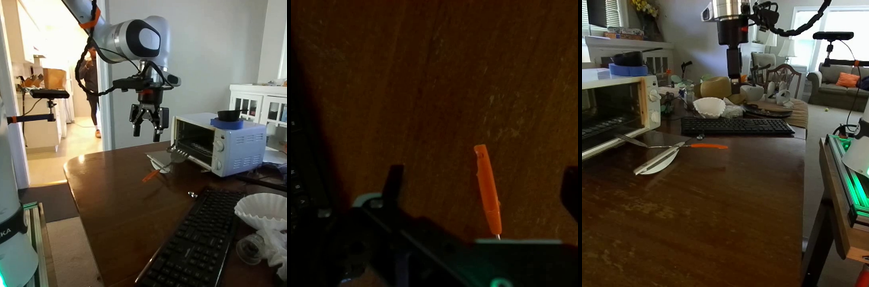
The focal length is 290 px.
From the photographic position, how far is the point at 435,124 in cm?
35.2

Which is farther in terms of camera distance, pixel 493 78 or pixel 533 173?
pixel 533 173

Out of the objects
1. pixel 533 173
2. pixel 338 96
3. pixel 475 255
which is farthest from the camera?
pixel 533 173

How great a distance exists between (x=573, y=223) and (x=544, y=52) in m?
0.217

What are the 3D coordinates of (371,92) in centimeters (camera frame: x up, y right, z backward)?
(6.0, -7.4, -34.3)

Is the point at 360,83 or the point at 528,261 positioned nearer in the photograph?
the point at 528,261

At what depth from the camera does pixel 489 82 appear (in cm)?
34.4

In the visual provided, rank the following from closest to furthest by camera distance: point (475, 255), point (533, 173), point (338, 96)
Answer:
point (475, 255) < point (338, 96) < point (533, 173)

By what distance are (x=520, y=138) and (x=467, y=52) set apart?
121mm

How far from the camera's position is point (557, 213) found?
37.7cm

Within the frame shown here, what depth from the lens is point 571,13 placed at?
1.086ft

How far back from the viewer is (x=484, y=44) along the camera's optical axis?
33.5 centimetres

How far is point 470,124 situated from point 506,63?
82mm

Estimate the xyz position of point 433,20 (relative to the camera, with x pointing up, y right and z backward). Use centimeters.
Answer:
(13.8, -0.1, -32.9)

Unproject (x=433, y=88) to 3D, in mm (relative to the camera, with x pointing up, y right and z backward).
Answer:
(65, -1, -344)

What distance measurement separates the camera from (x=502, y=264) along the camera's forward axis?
82 mm

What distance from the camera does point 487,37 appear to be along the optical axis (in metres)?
0.334

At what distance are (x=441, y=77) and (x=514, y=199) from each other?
17.7 cm

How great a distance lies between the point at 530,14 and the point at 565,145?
6.23 inches

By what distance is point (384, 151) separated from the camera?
1.172 ft

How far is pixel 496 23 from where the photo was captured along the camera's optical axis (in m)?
0.331

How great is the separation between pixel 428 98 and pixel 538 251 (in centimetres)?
27.1

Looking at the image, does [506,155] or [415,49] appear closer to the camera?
[415,49]
